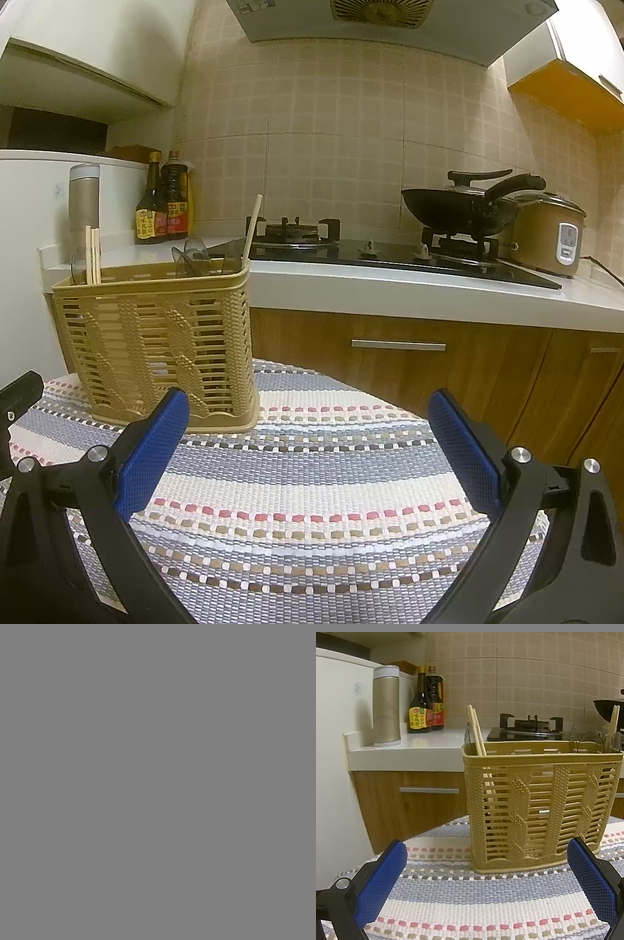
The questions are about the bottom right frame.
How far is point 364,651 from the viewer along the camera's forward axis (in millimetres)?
783

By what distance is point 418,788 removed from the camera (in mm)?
433

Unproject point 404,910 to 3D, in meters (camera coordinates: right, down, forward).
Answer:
(-0.073, 0.131, 0.176)

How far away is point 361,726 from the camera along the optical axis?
0.481m

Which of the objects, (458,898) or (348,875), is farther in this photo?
(348,875)

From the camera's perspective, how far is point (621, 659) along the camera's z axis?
67.1 cm

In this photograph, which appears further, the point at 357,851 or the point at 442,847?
the point at 357,851

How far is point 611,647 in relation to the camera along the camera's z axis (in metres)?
0.661

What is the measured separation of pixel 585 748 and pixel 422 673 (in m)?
0.668

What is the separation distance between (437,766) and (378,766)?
14.9 cm

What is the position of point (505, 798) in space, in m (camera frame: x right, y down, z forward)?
(0.034, 0.012, 0.188)

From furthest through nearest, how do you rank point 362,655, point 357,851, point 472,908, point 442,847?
point 362,655, point 357,851, point 442,847, point 472,908

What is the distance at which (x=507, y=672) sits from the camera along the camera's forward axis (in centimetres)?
82.1

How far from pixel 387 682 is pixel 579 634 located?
93.7cm

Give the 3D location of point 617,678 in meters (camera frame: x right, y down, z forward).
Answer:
(0.749, -0.561, 0.718)

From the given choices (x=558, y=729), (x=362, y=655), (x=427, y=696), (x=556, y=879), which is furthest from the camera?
(x=362, y=655)

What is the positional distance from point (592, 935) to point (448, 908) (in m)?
0.148

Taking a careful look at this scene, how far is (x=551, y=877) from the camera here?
0.205 m

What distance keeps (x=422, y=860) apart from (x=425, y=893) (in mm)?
59

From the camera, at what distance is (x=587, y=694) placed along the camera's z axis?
787 millimetres

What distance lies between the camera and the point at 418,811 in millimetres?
463

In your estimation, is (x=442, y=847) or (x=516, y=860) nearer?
(x=516, y=860)

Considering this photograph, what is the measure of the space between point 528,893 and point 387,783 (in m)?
0.383
